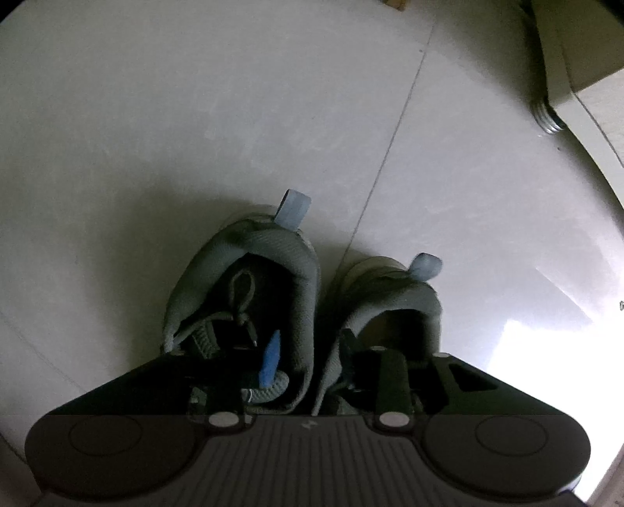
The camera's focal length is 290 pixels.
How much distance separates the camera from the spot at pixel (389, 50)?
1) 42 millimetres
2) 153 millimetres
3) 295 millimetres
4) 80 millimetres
3)
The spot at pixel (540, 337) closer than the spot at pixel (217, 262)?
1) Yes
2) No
2)
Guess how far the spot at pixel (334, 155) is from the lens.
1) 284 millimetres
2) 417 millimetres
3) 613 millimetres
1)
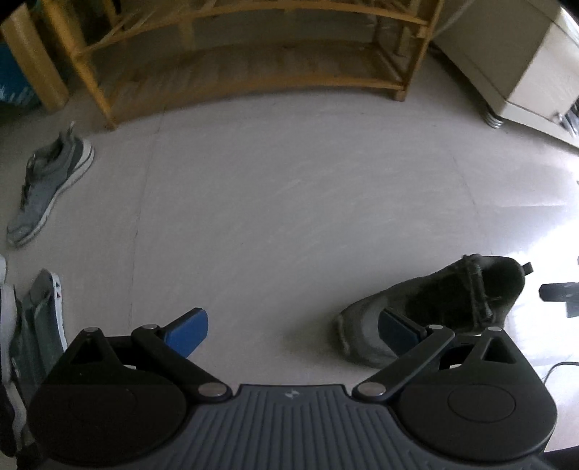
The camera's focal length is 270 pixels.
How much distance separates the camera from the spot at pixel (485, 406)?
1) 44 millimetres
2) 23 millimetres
1)
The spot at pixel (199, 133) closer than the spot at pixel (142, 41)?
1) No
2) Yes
2)
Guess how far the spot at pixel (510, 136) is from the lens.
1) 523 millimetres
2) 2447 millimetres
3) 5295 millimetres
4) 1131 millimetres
1)
